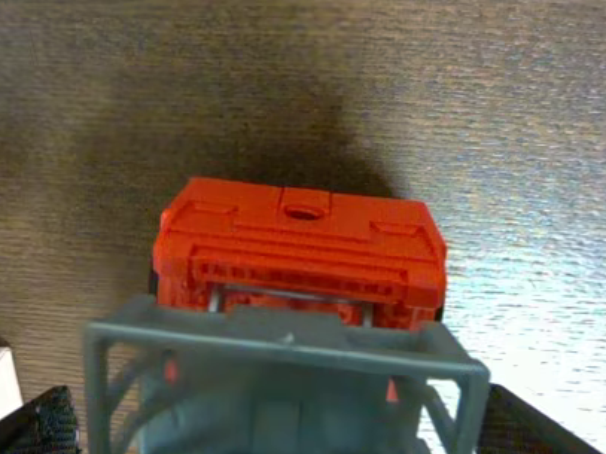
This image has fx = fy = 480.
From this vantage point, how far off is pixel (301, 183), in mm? 124 millimeters
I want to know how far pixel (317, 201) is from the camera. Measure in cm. 9.6 centimeters
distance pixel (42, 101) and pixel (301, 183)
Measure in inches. 2.7 inches
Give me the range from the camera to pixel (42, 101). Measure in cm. 11.8 centimeters
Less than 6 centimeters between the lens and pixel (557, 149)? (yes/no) No
